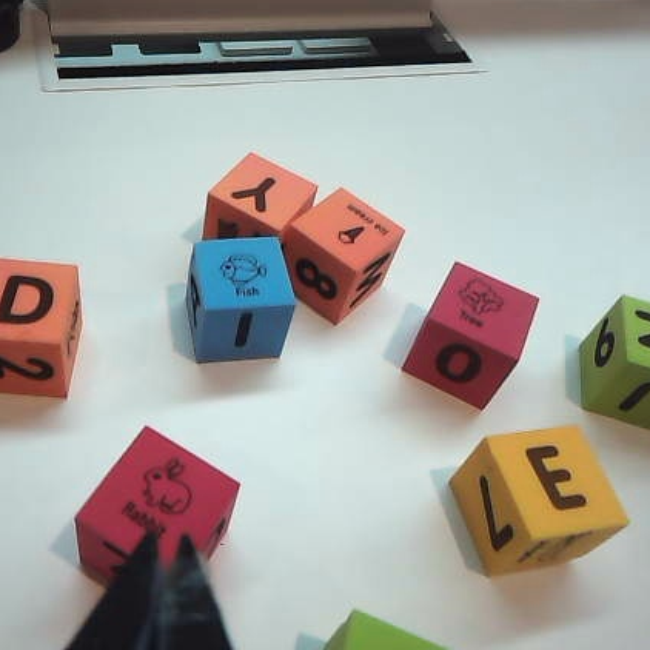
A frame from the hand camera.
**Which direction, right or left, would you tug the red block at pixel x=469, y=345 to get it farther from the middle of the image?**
Right.

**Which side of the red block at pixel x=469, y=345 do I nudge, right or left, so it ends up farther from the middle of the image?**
Left.

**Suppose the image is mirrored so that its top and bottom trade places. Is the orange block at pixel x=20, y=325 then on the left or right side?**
Left.

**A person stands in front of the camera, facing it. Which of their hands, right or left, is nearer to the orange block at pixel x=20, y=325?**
Right.

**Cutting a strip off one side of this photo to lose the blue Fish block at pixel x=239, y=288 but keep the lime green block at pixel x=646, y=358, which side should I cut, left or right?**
Left.

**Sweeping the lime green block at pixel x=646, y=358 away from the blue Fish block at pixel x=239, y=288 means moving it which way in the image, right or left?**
Right.

